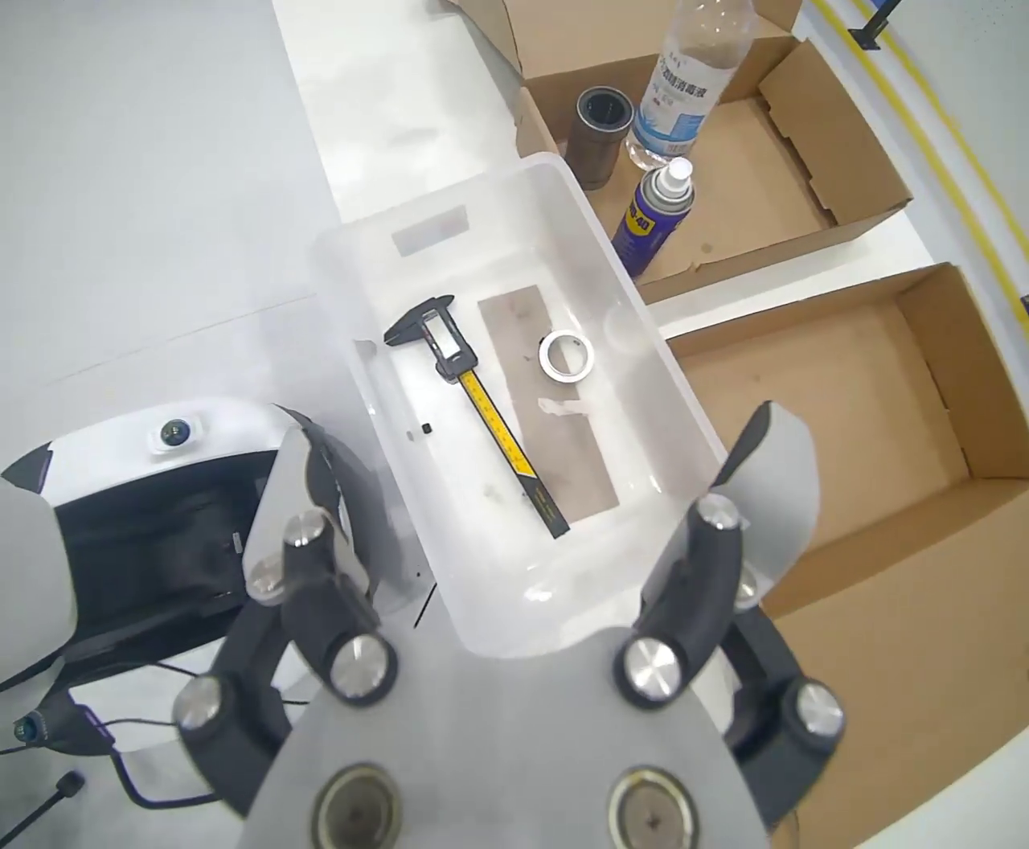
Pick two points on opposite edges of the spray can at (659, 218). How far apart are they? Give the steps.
Actual size ≈ 4.0 cm
Edges: (633, 198), (674, 230)
Apparent size = √((674 - 633)² + (230 - 198)²) = 52 px
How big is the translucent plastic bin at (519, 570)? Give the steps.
Actual size ≈ 29.2 cm
Edges: (448, 188), (611, 598)
Apparent size = √((611 - 448)² + (598 - 188)²) = 441 px
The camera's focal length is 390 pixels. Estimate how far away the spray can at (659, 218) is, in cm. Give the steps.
Distance from the camera = focal length × actual size / apparent size = 390 × 4.0 / 52 = 30.0 cm
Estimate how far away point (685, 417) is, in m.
0.261
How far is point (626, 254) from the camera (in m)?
0.338
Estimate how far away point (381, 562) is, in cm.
93.4
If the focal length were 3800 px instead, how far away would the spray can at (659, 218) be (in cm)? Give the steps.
Distance from the camera = focal length × actual size / apparent size = 3800 × 4.0 / 52 = 292.3 cm
